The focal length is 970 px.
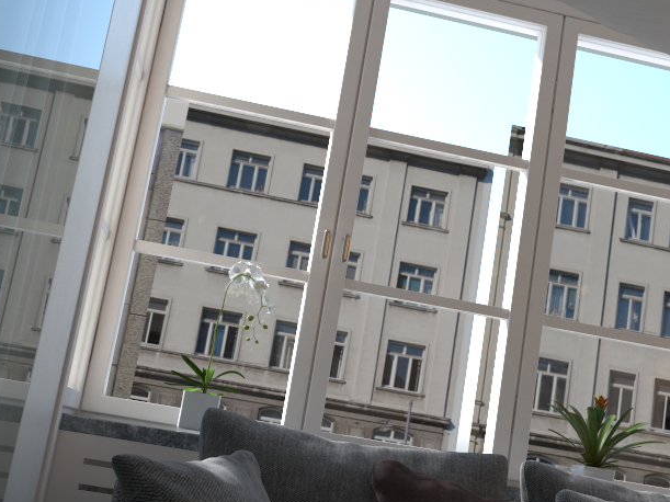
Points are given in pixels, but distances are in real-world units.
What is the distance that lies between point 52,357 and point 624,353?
5192 cm

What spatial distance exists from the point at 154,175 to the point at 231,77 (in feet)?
102

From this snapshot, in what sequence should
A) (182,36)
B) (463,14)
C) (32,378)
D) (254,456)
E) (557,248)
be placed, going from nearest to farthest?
1. (32,378)
2. (254,456)
3. (182,36)
4. (463,14)
5. (557,248)

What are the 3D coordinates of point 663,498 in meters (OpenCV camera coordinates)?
(0.90, 0.68, 2.63)

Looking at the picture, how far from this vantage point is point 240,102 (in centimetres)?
325

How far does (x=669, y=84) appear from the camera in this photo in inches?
1039

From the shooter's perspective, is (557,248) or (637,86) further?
(557,248)

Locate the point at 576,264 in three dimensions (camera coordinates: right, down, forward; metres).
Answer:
(13.34, 0.76, 53.32)

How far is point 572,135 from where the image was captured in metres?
27.7

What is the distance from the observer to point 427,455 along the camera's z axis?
2.55m

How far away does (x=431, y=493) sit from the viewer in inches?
92.3

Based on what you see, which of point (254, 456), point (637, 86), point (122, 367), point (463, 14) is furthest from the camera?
point (122, 367)

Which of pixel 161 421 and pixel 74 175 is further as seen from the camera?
pixel 161 421

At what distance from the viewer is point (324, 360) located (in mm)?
3121

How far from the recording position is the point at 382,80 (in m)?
29.7

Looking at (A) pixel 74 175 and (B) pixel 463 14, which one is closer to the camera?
(A) pixel 74 175

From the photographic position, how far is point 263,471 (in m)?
2.38

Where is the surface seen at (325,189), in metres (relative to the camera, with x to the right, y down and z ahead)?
(-0.03, -0.21, 3.23)

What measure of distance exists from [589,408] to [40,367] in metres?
1.61

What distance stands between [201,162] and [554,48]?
194 feet

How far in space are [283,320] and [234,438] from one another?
2249 inches

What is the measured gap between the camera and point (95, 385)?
3.00 metres

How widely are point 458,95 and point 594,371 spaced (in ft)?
89.6
